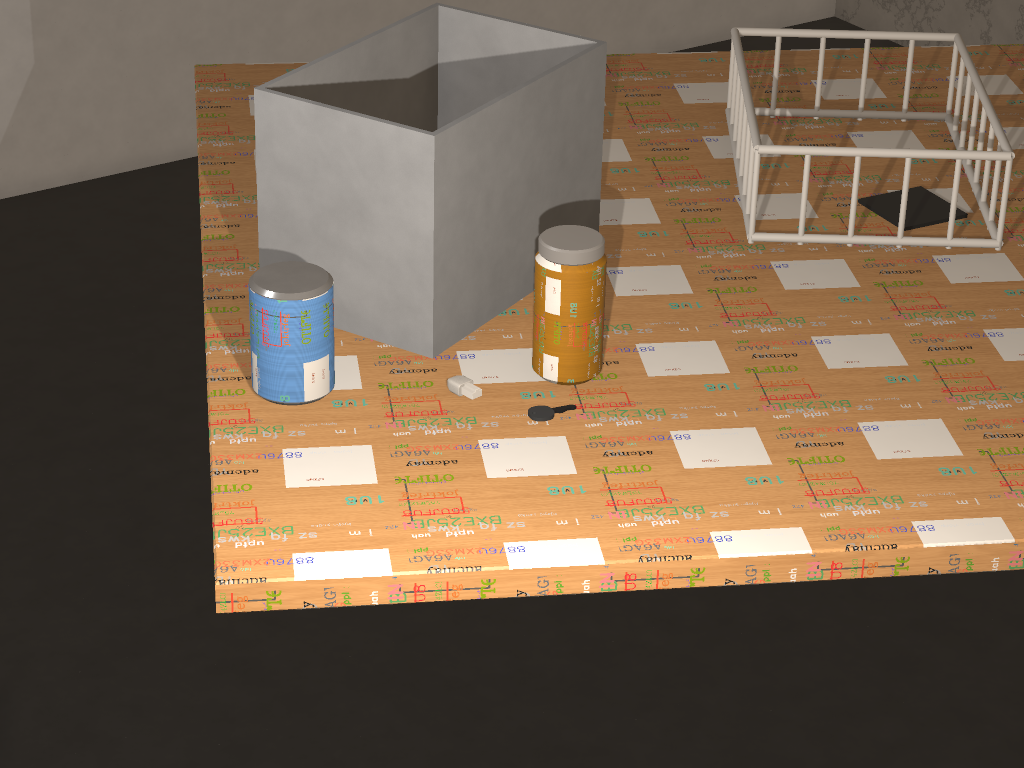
What depth does the camera see the tile at column 917, row 208 at (meters)? Number only.
2.48

what's the real distance the plug at column 463, row 387 to point column 755, row 203
(Unit: meters) Number only.
0.45

Based on this photo, what's the distance between the can at column 292, row 332 and the jar at column 569, row 304 (meters)? Number only.
0.25

